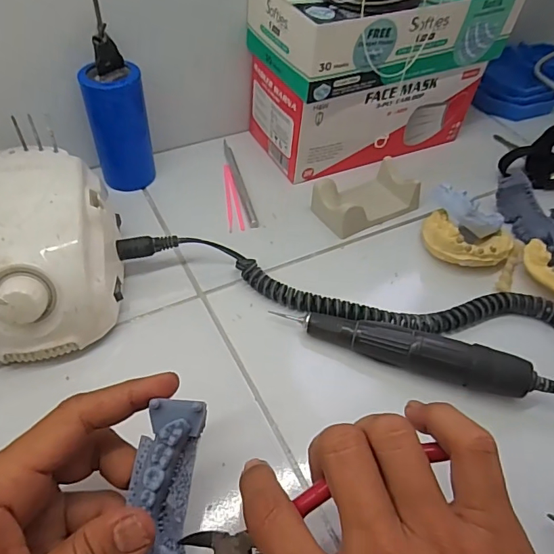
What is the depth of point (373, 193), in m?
0.405
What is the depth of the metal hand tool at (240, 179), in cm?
45.7
